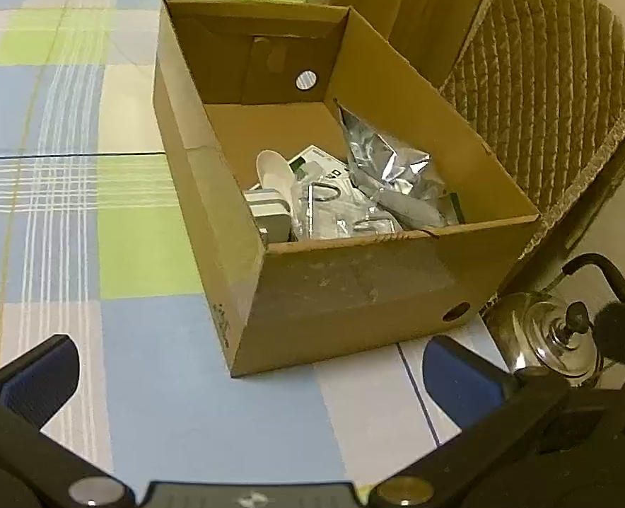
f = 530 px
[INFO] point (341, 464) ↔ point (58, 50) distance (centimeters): 57
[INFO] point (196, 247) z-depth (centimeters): 40
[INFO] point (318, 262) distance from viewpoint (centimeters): 28
